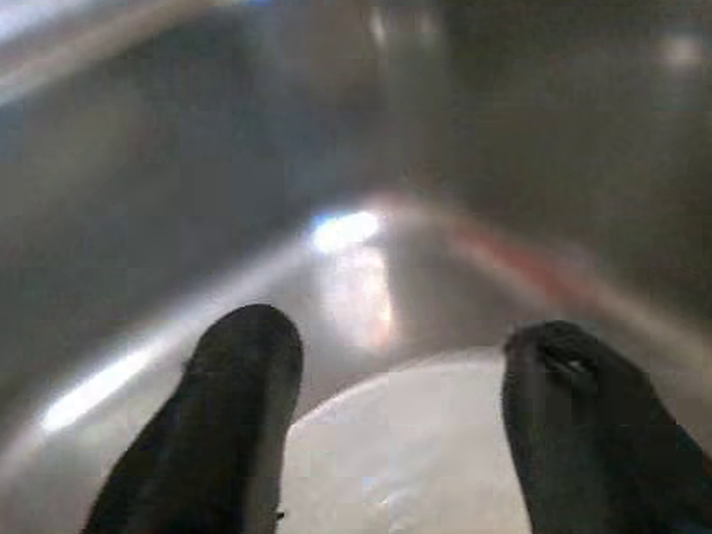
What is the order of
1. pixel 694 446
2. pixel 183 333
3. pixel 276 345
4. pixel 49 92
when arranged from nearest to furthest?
pixel 694 446 < pixel 276 345 < pixel 49 92 < pixel 183 333

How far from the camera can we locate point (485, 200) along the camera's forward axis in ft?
1.17

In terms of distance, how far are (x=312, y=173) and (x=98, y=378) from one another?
15.2 cm

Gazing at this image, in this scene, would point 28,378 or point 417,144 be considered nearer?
point 28,378

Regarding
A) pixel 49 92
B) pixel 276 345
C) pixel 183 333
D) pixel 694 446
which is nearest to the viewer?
pixel 694 446

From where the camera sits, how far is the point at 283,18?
1.025ft

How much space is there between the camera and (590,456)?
0.236 feet

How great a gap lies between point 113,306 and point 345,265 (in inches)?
4.91

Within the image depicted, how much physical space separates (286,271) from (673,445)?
30.8 cm

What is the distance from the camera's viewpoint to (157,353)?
0.34 m

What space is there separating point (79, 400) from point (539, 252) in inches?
9.47

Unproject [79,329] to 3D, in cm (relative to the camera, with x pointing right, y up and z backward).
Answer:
(-13.4, -3.0, -31.6)

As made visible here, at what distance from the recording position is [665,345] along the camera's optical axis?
0.966 ft

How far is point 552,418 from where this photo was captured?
82 mm

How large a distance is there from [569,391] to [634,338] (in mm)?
247

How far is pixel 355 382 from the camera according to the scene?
317 millimetres

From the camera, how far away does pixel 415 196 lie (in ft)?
1.23

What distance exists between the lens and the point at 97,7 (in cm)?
31.7

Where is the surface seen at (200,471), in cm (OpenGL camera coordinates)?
(-1.5, -2.0, -6.4)

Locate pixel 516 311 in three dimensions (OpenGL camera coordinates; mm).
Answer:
(80, -22, -331)

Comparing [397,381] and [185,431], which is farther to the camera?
[397,381]

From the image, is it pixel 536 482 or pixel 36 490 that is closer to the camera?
pixel 536 482

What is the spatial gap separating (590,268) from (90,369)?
249 mm
